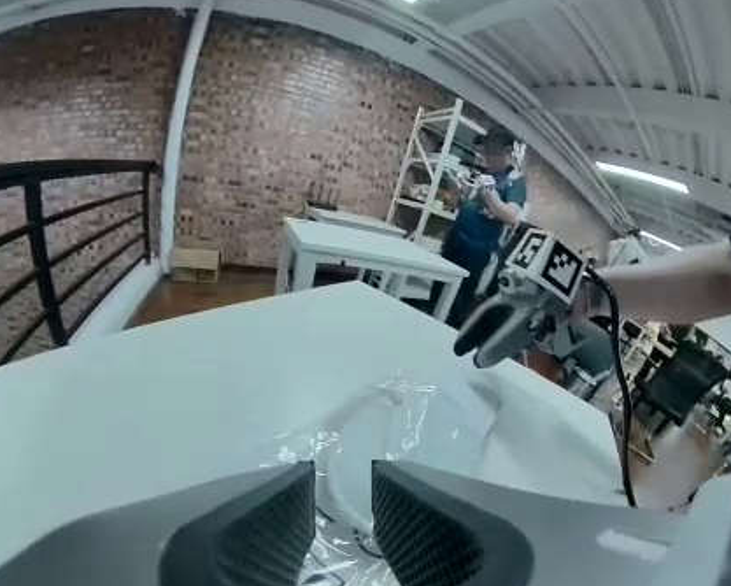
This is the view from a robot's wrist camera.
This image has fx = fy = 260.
Could you figure out which of the plastic bag near (388,420) and the point at (488,146) is farther away? Reply in plain English.
Comparing the point at (488,146) and the plastic bag near (388,420), the more distant object is the point at (488,146).
So how far is the point at (411,255) from the plastic bag near (388,420)? Reply in plain English.
The point at (411,255) and the plastic bag near (388,420) are 1.06 meters apart.
Measure the straight-line distance from the point at (349,200) to the point at (281,220). Reply in plain English.
The straight-line distance between the point at (349,200) and the point at (281,220) is 0.71 meters.
How far from the camera would you say the point at (216,155) is? Reply in plain English.
The image puts the point at (216,155) at a depth of 2.01 meters.
Does the point at (347,337) lie farther from the camera than the point at (281,220)? Yes or no?
No
Can you see whether the point at (349,200) or the point at (144,413) is farther from the camera? Reply in plain English.
Of the pair the point at (349,200) and the point at (144,413), the one farther out is the point at (349,200).
Say the depth of the point at (411,255). Reply in plain English.
Seen from the camera, the point at (411,255) lies at a depth of 1.25 meters.
